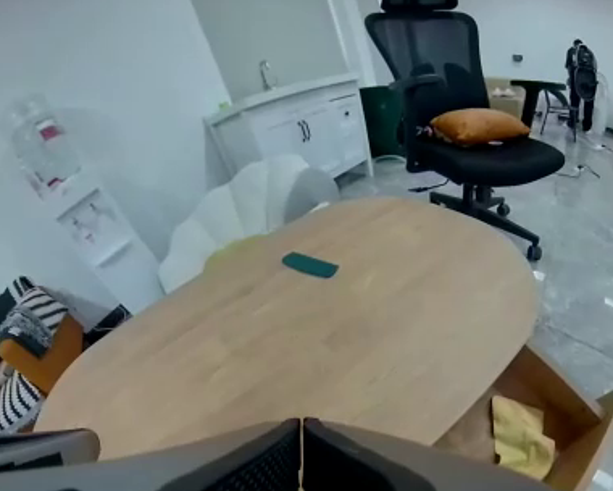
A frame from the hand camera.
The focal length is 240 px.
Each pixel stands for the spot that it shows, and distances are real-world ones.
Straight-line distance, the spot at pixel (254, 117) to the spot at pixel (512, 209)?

about 1.475 metres

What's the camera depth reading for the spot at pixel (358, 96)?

about 1.734 metres

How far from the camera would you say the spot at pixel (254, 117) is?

about 1.249 metres

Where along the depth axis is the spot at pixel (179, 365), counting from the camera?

about 0.304 metres

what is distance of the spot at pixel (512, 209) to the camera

about 1.167 metres

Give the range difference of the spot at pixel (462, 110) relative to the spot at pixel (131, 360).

about 0.466 metres

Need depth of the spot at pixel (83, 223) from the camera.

about 0.916 metres

